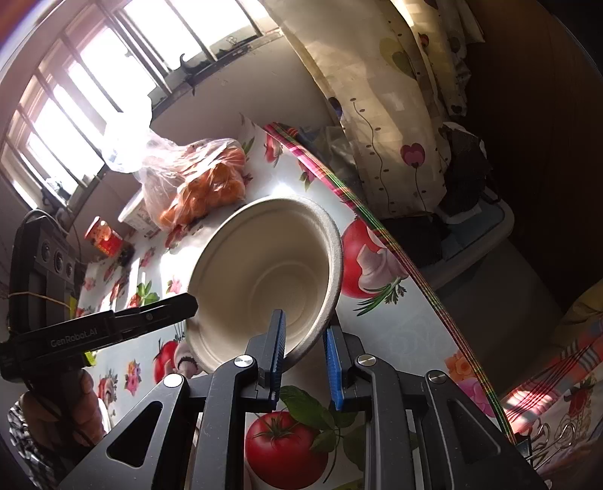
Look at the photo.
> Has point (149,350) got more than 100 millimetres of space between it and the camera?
yep
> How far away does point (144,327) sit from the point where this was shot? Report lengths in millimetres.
118 millimetres
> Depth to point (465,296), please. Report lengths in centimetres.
65.0 centimetres
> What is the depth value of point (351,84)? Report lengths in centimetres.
28.2 centimetres
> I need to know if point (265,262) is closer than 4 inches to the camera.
nope
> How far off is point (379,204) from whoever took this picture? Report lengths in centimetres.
40.7 centimetres
